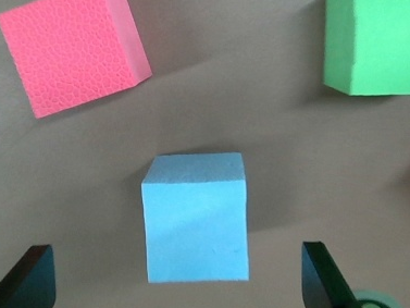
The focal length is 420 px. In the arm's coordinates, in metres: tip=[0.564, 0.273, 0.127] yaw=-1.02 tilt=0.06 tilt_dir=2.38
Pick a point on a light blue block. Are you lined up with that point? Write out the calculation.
Light blue block: at (196, 217)
Going straight down, the gripper lands at: (193, 186)
Error right in the picture ≈ 0.001 m
Error up in the picture ≈ -0.017 m
Picture right, in the arm's axes = (cos(yaw), sin(yaw)) = (cos(-1.02), sin(-1.02)) = (0.523, -0.852)
Picture up, in the arm's axes = (-sin(yaw), cos(yaw)) = (0.852, 0.523)
Move = error right * picture right + error up * picture up = 0.001 * (0.523, -0.852) + (-0.017) * (0.852, 0.523) = (-0.014, -0.010) m
Goal = tip + move = (0.564, 0.273) + (-0.014, -0.010) = (0.550, 0.263) m
Length of the move = sqrt((-0.014)^2 + (-0.010)^2) = 0.017 m
Lined up (within 0.02 m)? 0.017 < 0.02, so yes
